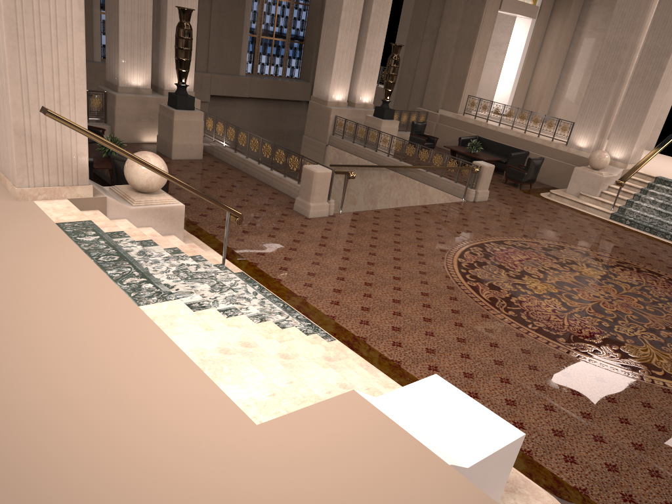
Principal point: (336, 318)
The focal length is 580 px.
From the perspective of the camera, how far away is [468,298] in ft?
26.2

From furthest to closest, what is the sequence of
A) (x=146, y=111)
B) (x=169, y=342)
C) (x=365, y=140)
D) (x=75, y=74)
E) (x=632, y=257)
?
(x=365, y=140), (x=146, y=111), (x=632, y=257), (x=75, y=74), (x=169, y=342)

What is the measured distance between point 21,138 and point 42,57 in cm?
77

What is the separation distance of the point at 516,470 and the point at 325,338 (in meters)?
2.32

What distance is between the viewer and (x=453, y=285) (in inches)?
328

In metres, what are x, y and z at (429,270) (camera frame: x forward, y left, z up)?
(8.72, -1.41, 0.73)

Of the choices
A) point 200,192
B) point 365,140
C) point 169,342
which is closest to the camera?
point 169,342

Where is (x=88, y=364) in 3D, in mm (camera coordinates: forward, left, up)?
(3541, 1517, -283)

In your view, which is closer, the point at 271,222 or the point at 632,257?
the point at 271,222

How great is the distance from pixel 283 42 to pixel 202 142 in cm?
1238

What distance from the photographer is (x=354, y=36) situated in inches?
605

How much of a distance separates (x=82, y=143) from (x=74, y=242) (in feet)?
4.62

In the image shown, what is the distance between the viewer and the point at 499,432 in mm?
3908

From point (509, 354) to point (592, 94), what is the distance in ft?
37.5

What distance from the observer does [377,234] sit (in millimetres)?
9802

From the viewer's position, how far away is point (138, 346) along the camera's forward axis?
3806 millimetres

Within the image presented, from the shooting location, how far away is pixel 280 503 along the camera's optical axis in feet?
9.23

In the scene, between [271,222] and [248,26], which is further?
[248,26]

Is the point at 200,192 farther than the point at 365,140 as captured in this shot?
No

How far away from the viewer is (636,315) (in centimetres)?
855

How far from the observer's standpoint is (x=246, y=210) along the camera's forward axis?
973cm

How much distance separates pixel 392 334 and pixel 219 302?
2319 mm

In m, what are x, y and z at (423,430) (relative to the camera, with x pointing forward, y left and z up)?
(3.78, -0.57, -0.74)
